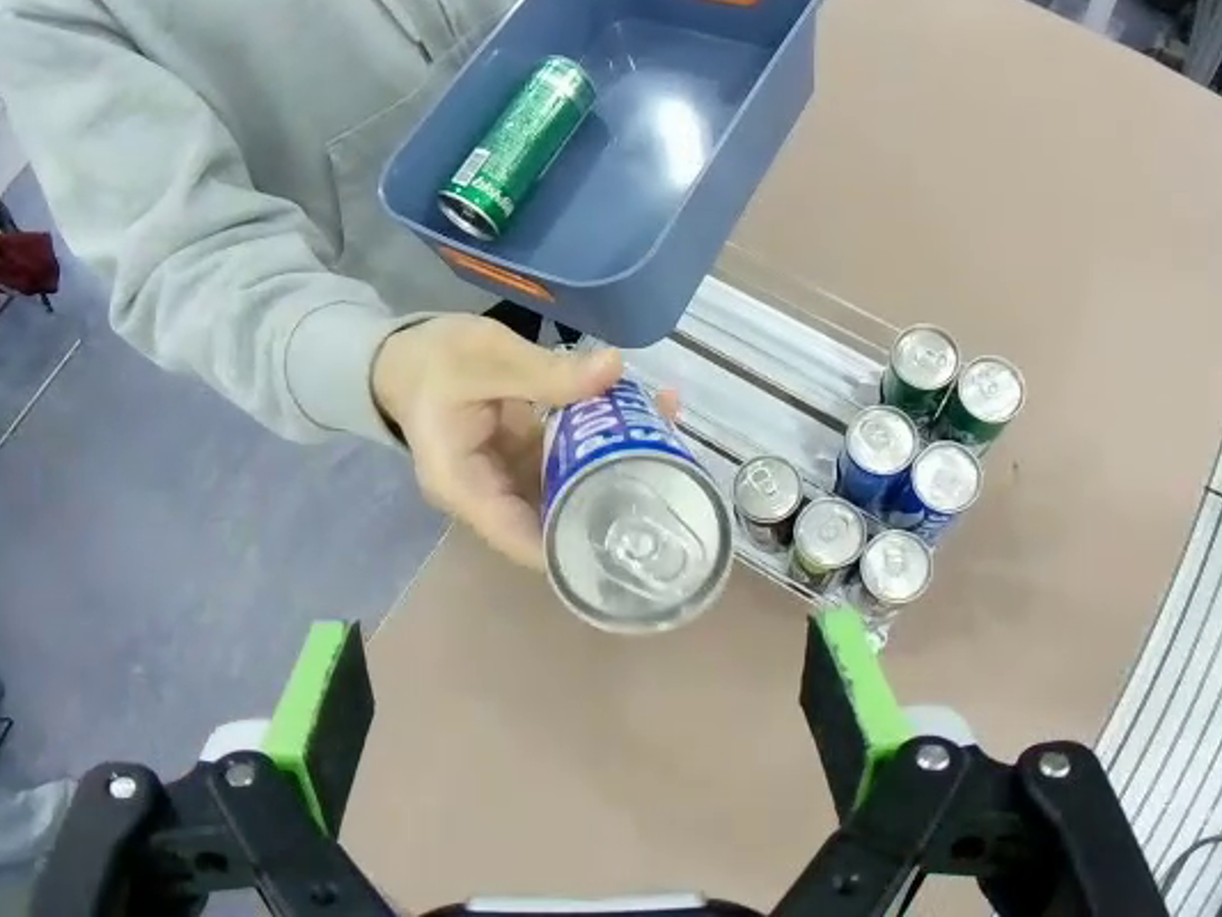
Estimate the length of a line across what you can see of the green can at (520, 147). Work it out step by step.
Real size ≈ 4.6 cm
Opposite edges: (493, 126), (546, 167)
Size in the image = √((546 − 493)² + (167 − 126)²) = 67 px
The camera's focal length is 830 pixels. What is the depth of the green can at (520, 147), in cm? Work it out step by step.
Depth = focal length × real size / size in the image = 830 × 4.6 / 67 = 57.0 cm
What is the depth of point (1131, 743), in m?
0.649
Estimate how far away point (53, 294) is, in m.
2.241
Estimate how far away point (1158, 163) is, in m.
0.735
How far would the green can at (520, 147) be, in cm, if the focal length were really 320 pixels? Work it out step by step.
Depth = focal length × real size / size in the image = 320 × 4.6 / 67 = 22.0 cm
